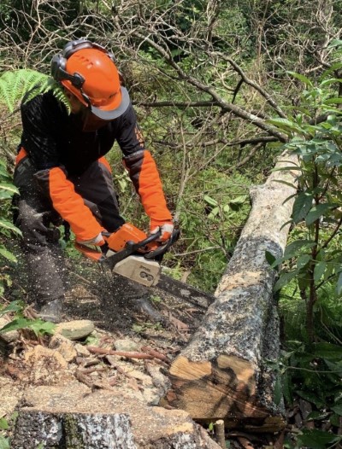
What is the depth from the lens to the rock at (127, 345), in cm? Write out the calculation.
Edges: (113, 344), (138, 345)
True span across the line of sight ≈ 15.3 cm
Apparent span = √((138 − 113)² + (345 − 344)²) = 25 px
Focal length ≈ 550 px
Distance from the camera = focal length × true span / apparent span = 550 × 15.3 / 25 = 336.6 cm
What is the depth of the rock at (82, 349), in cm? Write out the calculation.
Edges: (77, 343), (85, 356)
True span across the line of sight ≈ 9.2 cm
Apparent span = √((85 − 77)² + (356 − 343)²) = 15 px
Distance from the camera = focal length × true span / apparent span = 550 × 9.2 / 15 = 337.3 cm
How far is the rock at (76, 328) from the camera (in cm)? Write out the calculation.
Edges: (54, 330), (94, 329)
True span across the line of sight ≈ 23.9 cm
Apparent span = √((94 − 54)² + (330 − 329)²) = 40 px
Distance from the camera = focal length × true span / apparent span = 550 × 23.9 / 40 = 328.6 cm
